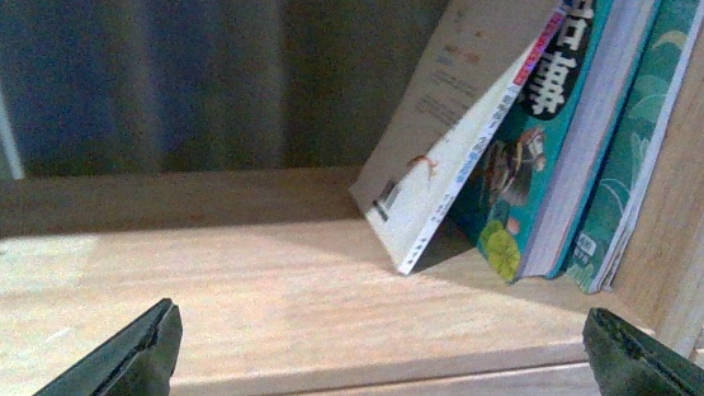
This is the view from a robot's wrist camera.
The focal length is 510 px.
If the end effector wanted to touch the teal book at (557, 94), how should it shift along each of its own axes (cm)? right by 13, down by 2 and forward by 23
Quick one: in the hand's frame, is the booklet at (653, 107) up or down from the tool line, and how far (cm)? down by 2
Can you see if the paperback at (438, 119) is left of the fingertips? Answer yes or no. No.
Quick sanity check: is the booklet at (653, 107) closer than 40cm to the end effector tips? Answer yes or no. Yes.
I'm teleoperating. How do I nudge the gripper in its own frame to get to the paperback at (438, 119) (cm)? right by 7, down by 6 and forward by 29
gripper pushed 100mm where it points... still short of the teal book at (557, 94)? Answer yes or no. Yes.
